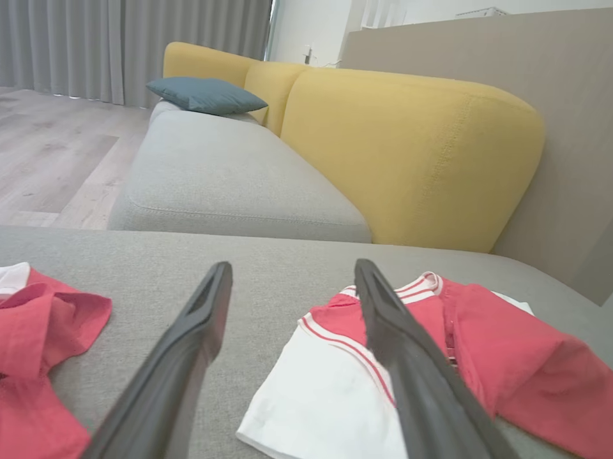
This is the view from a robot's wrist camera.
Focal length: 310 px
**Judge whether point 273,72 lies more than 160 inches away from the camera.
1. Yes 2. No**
2

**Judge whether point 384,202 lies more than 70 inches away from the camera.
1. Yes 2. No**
2

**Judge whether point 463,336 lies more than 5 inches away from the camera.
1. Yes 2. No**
1

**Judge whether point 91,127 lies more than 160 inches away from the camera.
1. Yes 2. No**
2

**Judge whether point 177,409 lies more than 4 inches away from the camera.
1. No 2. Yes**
1

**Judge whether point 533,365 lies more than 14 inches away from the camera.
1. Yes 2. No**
2

